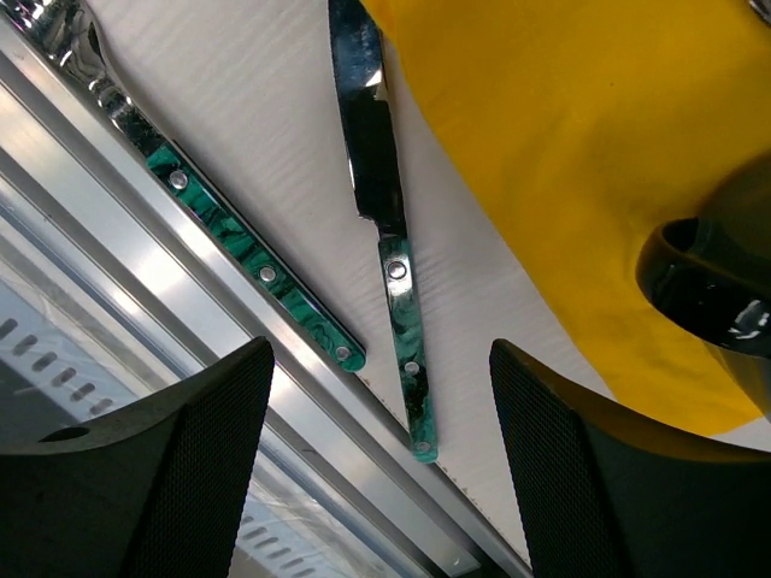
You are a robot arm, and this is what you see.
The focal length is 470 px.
If the frame stays fixed, which way must the picture move to put the yellow cloth at <590, 119> in the centre, left or right?

left

Is the claim 'the yellow cloth at <590, 119> is not on the right side of the photo' correct?

no

